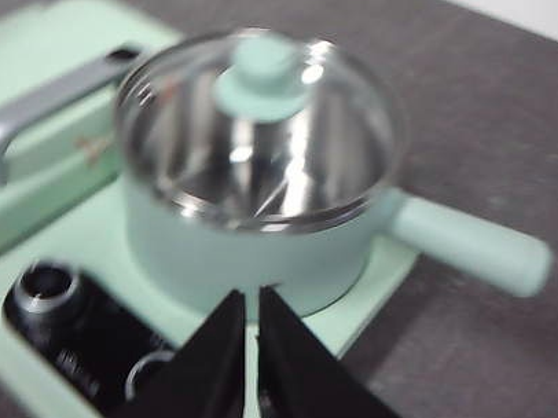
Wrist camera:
Sweeping your gaze from the left side of the picture, which of the handle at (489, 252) or the lid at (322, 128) would you notice earlier?

the lid

Starting at the handle in the picture, which horizontal direction leads toward the lid, left or right?

left

If the robot collected items in top-down order as shown in the photo, which of the handle or the lid would be collected later?

the handle

